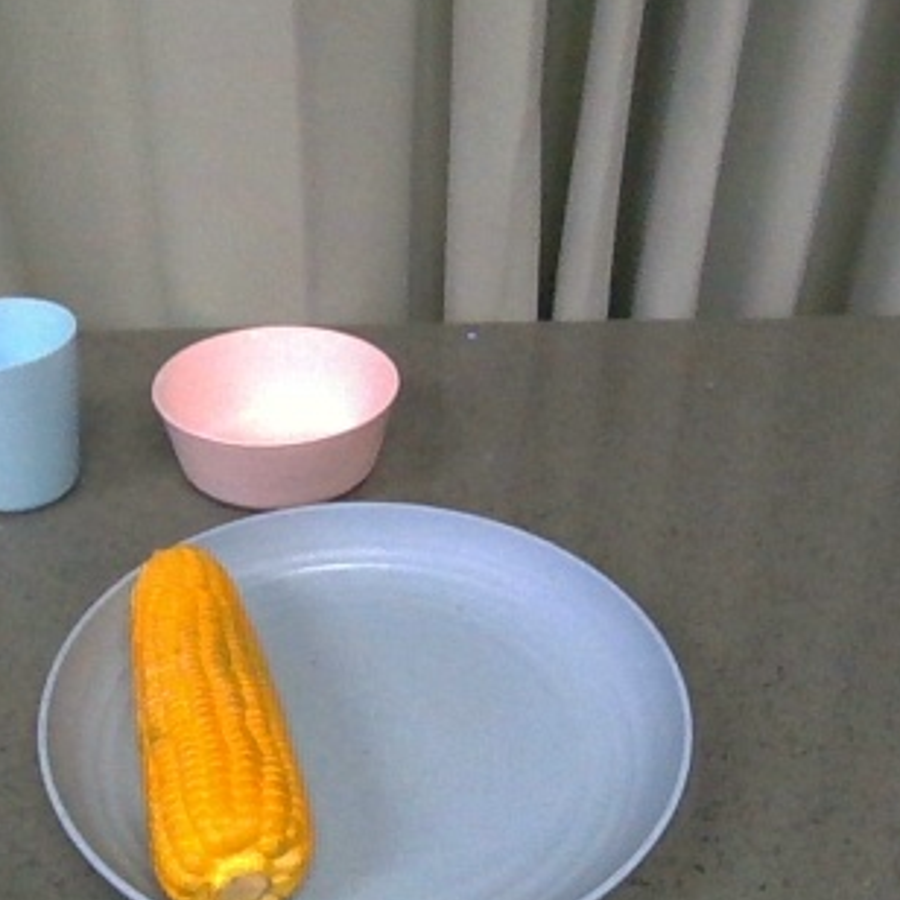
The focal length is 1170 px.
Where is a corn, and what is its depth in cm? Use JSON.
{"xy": [226, 793], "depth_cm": 33.9}
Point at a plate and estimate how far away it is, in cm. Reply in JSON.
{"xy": [486, 699], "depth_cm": 42.8}
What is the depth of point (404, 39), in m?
0.642
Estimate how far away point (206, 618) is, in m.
0.403
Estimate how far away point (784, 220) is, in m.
0.693
